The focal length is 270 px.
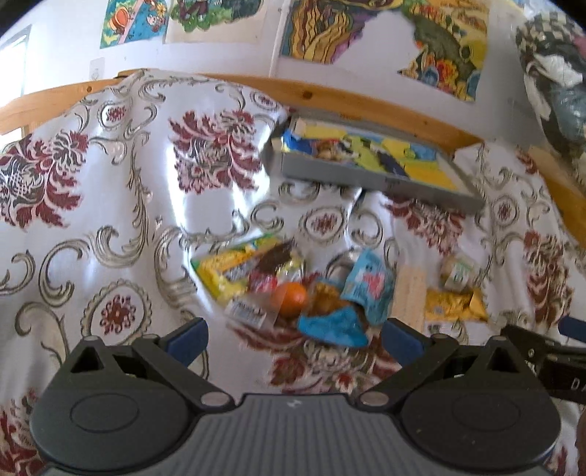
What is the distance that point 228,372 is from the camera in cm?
18.1

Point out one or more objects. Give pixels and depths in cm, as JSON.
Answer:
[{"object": "orange ball-shaped sweet", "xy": [289, 297], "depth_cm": 25.0}, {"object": "blue wrapper", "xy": [331, 325], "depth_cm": 23.5}, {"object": "yellow packet", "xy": [223, 267], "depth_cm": 25.7}, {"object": "patterned cloth", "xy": [109, 190], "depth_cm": 26.5}]

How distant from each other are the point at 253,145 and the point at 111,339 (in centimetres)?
32.8

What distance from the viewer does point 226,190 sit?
0.330 metres

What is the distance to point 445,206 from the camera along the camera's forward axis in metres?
0.397

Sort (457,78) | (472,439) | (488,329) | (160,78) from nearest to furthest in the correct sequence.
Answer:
(472,439)
(488,329)
(160,78)
(457,78)

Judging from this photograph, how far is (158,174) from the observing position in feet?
0.905

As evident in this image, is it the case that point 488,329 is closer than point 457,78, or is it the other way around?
point 488,329

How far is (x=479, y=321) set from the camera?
0.882 feet

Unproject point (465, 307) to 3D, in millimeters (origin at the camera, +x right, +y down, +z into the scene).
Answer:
(209, 65, 284)

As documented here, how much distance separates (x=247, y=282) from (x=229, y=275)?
1.8cm

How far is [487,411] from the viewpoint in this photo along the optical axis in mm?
45

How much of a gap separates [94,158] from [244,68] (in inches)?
17.78

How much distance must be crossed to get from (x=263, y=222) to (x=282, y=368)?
7.80 inches

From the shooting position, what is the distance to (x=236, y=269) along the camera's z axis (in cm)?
26.1

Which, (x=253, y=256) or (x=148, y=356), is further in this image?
(x=253, y=256)

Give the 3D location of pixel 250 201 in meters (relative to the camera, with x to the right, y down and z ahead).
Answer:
(-0.061, -0.072, 0.359)

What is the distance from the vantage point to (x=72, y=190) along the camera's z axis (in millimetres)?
226
